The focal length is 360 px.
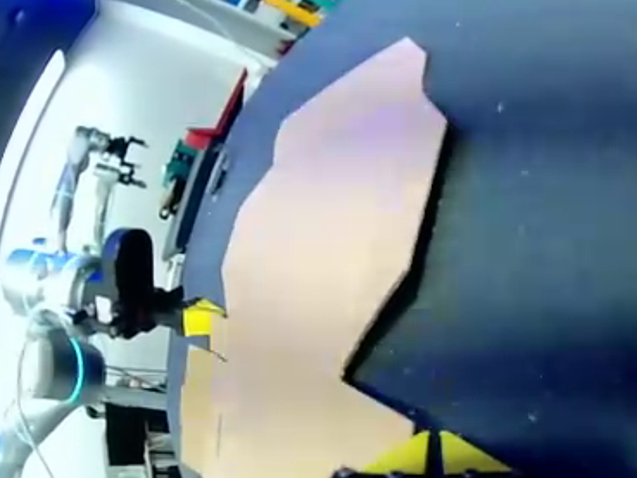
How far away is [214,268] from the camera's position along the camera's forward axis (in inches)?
17.35

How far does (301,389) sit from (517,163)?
141mm

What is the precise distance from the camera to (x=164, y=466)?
2154mm

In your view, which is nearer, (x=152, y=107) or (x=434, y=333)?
(x=434, y=333)

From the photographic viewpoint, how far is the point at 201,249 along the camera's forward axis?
1.953 ft

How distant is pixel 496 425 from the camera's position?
0.077m

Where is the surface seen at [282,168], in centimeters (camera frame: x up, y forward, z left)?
(5.9, 29.9, 3.2)

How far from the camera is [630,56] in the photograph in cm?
7.1

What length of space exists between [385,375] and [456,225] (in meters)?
0.059

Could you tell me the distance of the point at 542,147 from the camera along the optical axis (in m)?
0.092

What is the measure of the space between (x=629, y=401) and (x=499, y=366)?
0.037 meters

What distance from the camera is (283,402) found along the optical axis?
0.184 m

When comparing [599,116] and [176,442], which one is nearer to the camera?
[599,116]

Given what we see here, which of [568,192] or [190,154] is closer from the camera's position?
[568,192]

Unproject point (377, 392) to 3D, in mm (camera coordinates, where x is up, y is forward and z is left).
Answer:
(-56, 122, -20)

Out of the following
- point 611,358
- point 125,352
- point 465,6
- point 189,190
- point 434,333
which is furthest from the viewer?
point 125,352

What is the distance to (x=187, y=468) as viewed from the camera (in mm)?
412

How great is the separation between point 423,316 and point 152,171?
3.302 meters

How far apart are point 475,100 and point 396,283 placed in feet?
0.259

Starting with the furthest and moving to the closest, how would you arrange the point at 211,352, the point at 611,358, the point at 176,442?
1. the point at 176,442
2. the point at 211,352
3. the point at 611,358

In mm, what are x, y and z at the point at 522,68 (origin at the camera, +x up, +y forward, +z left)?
(69, 110, -70)

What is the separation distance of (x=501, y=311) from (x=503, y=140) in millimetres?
59

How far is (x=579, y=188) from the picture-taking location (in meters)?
0.078
